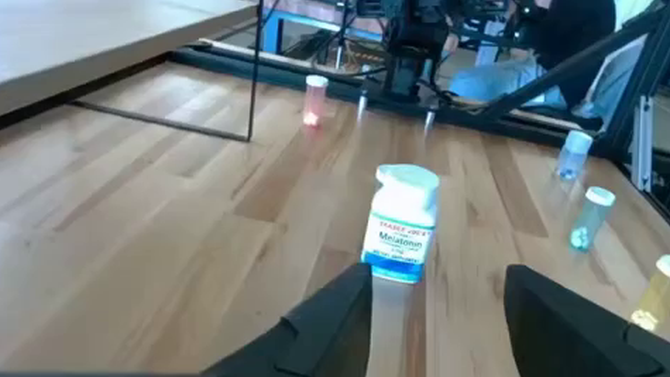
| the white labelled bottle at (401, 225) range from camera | 331 mm |
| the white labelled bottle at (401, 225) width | 50 mm |
